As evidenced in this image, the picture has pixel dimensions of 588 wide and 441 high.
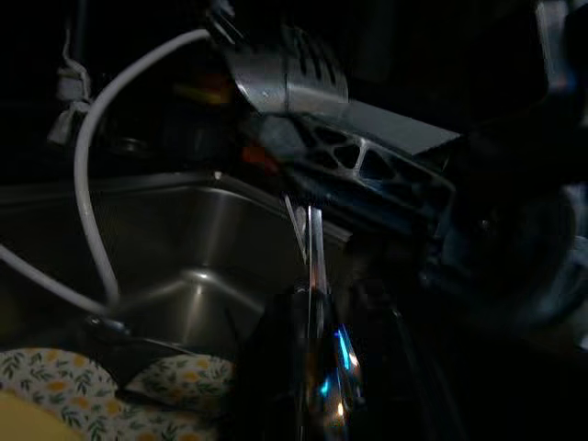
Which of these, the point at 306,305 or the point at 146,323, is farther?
the point at 146,323

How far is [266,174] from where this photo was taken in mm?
694

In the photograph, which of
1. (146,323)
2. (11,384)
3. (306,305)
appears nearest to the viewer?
(306,305)

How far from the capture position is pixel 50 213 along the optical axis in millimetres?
403

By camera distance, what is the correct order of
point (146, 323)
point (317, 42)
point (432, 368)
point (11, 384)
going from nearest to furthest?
point (432, 368) < point (317, 42) < point (11, 384) < point (146, 323)

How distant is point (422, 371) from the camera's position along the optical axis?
0.221ft

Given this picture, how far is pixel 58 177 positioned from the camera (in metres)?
0.415

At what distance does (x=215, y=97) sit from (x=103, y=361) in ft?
1.382

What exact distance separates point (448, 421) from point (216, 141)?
2.116 ft

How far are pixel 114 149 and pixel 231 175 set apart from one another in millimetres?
203

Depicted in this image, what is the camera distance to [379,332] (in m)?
0.079

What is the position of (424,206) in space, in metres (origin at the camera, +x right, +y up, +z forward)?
(0.037, 0.004, 0.107)

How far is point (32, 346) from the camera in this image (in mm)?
428

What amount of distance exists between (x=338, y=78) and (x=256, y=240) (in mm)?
505

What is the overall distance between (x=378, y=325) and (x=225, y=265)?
573 mm

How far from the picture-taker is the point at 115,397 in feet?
1.379

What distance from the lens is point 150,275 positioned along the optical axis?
1.863 feet

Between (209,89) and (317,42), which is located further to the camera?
(209,89)

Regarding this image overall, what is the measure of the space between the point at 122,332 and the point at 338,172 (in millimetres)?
491

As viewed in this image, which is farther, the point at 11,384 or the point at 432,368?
the point at 11,384

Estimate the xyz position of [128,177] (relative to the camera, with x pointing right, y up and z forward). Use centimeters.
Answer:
(-22.3, 5.8, 48.6)

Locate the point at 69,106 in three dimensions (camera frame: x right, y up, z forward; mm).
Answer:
(-268, 136, 431)

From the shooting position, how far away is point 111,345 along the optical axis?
0.482m
